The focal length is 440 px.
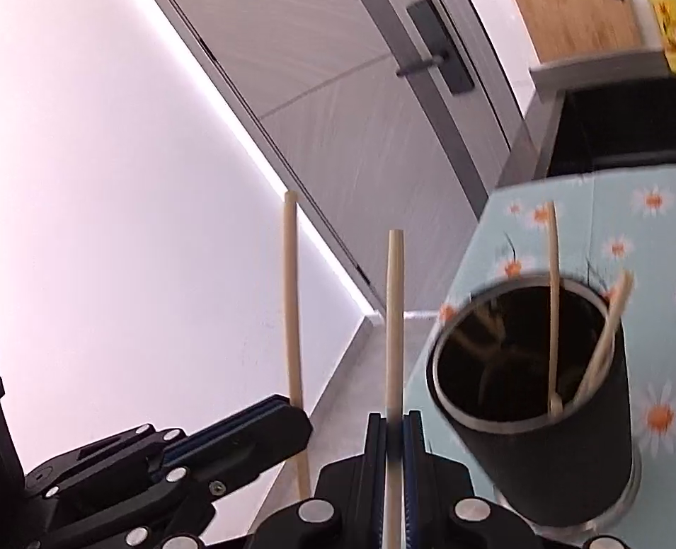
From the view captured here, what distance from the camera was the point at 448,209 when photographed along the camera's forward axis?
138.7cm

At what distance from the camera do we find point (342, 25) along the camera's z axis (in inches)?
42.67

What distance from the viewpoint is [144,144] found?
130.5cm

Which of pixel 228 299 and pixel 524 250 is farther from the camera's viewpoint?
pixel 228 299

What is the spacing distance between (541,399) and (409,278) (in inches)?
58.15

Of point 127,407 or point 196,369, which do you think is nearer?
point 127,407

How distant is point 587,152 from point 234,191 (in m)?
1.17

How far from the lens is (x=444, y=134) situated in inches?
46.93

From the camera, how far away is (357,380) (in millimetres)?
1835

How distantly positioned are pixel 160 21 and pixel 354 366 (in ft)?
5.40

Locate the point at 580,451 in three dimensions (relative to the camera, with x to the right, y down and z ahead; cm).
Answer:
(11.7, 8.5, 17.6)

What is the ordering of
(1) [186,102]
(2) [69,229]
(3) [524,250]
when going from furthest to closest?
(1) [186,102], (2) [69,229], (3) [524,250]

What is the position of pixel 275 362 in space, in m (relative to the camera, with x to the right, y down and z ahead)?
(-0.244, 0.331, 1.629)

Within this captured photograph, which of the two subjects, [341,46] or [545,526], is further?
[341,46]

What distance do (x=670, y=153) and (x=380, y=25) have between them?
79.5 centimetres

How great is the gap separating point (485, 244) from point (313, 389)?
134.0 cm

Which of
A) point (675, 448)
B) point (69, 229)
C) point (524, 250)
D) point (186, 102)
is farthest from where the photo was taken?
point (186, 102)

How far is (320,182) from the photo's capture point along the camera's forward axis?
1.58 m

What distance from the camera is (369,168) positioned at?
1.42 meters

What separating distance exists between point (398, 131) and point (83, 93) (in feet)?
3.36

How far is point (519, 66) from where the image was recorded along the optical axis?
92.2cm

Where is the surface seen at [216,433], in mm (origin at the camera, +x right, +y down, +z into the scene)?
(-43, 53, 138)

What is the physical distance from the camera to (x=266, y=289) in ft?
5.34
